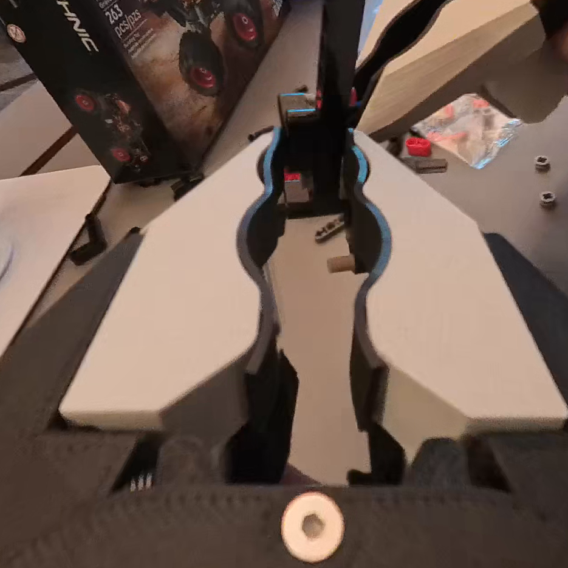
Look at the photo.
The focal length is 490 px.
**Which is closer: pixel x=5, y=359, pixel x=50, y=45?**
pixel x=5, y=359

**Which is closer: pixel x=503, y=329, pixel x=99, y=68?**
pixel x=503, y=329

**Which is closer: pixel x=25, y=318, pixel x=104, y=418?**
pixel x=104, y=418

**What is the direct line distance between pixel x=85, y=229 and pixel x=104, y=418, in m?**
~0.308 m

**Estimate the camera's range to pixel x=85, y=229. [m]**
~0.350 m

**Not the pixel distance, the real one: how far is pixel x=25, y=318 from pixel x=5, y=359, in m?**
~0.276 m

